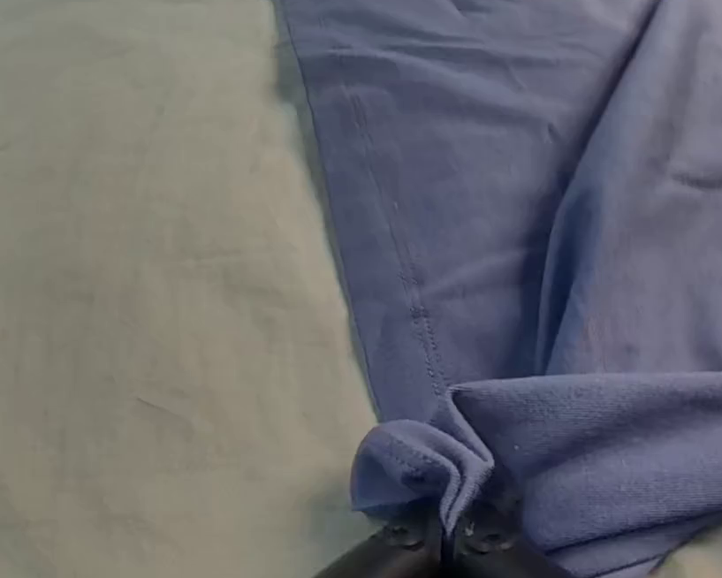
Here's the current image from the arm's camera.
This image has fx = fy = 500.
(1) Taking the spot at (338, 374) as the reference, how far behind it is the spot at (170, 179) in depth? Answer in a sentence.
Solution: The range offset of the spot at (170, 179) beyond the spot at (338, 374) is 5.0cm.
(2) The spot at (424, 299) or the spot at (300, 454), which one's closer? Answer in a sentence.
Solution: The nearer to the camera, of the spot at (300, 454) and the spot at (424, 299), is the spot at (300, 454).
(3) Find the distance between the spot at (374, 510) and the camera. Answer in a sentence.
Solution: The spot at (374, 510) lies at roughly 11.2cm from the camera.
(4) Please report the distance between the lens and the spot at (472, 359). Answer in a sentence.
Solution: The distance from the camera to the spot at (472, 359) is 13.4cm.
